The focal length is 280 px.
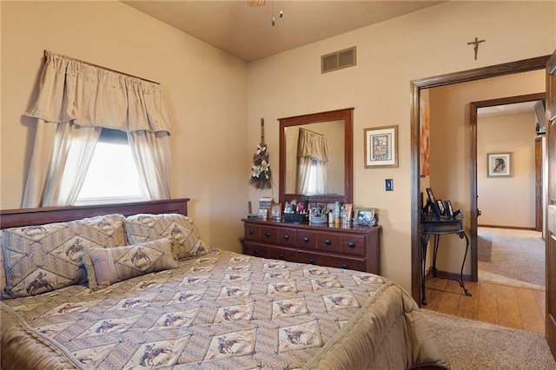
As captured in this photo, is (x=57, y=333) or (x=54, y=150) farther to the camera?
(x=54, y=150)

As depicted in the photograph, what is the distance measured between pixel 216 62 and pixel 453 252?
3.90 meters

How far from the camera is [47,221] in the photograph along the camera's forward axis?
6.50ft

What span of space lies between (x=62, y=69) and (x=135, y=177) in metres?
1.03

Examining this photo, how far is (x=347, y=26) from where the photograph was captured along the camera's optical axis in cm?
302

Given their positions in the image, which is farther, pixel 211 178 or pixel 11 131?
pixel 211 178

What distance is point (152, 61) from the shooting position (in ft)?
9.15

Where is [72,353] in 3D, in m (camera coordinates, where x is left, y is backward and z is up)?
(0.75, -1.03, -0.62)

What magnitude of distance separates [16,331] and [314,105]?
313 cm

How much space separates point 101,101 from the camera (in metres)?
2.33

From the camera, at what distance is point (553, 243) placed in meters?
2.03

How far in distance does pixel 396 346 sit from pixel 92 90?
2.80 m

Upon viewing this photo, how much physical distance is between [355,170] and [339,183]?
0.78ft

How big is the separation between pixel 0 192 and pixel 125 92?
1.19m

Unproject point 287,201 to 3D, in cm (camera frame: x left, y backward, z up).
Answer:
(-12, -359, -22)

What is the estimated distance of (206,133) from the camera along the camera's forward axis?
333 centimetres

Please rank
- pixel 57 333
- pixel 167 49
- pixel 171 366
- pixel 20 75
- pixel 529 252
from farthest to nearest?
1. pixel 529 252
2. pixel 167 49
3. pixel 20 75
4. pixel 57 333
5. pixel 171 366

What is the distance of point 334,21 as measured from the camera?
9.55ft

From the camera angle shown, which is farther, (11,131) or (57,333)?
(11,131)

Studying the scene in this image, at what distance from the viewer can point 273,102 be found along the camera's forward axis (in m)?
3.74

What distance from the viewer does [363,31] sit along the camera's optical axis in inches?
120

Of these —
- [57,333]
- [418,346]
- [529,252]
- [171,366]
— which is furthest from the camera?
[529,252]

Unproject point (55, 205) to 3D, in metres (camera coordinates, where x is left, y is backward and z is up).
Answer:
(1.63, -2.06, -0.15)
